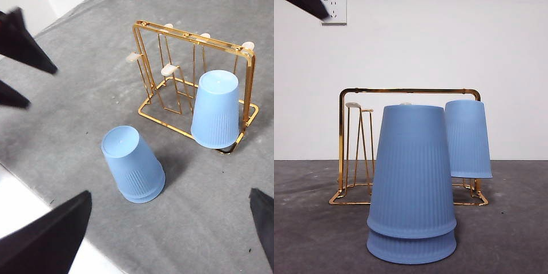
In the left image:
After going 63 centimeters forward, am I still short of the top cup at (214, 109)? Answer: Nope.
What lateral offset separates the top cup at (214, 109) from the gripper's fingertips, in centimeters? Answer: Just about 6.4 centimeters to the right.
